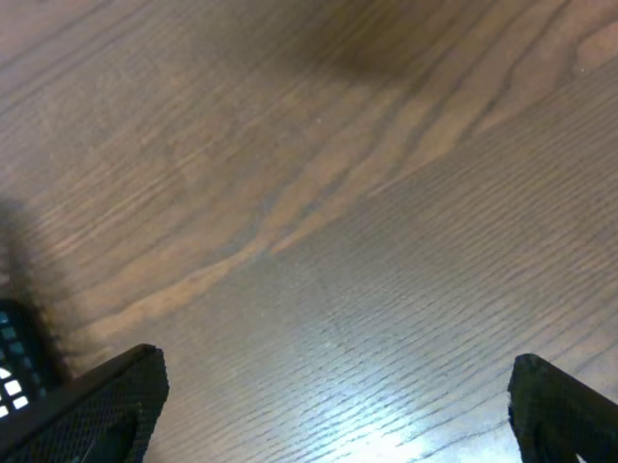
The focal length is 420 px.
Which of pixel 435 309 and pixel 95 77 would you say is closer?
pixel 435 309

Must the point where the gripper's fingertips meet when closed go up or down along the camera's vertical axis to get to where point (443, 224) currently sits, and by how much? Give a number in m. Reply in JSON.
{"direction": "up", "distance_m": 0.039}

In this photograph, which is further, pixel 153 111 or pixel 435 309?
pixel 153 111

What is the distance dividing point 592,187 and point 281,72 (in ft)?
0.682

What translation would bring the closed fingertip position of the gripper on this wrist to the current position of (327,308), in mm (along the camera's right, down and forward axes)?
(7, 16, 181)

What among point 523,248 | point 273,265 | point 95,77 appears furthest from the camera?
point 95,77

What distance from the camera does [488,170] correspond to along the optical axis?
25.1 cm

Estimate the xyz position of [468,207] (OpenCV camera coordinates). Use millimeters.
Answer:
(99, -15, 254)

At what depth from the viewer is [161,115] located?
0.981ft

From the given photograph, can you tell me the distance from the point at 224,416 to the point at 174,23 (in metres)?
0.276

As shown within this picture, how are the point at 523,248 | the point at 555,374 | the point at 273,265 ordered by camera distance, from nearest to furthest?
the point at 555,374
the point at 523,248
the point at 273,265

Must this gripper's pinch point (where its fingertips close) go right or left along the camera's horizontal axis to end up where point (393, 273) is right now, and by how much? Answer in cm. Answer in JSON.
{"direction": "right", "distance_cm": 4.9}

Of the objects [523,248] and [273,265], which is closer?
[523,248]

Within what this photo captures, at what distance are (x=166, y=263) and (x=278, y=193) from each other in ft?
0.312

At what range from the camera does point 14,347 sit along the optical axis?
0.300 metres

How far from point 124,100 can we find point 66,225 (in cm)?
10.2

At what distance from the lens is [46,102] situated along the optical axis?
31.9cm

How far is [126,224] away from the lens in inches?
12.10

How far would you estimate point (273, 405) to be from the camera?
0.287 metres

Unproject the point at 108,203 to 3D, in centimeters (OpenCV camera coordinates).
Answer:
(-14.4, -2.0, 31.0)

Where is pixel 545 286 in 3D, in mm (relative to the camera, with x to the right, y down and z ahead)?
(144, 33, 245)

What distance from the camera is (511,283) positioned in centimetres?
25.0

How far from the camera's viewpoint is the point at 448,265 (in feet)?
0.846

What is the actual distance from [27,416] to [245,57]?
0.263m

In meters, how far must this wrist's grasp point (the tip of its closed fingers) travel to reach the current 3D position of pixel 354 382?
0.192

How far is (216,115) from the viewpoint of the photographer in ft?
0.951

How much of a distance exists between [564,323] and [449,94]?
15.7 centimetres
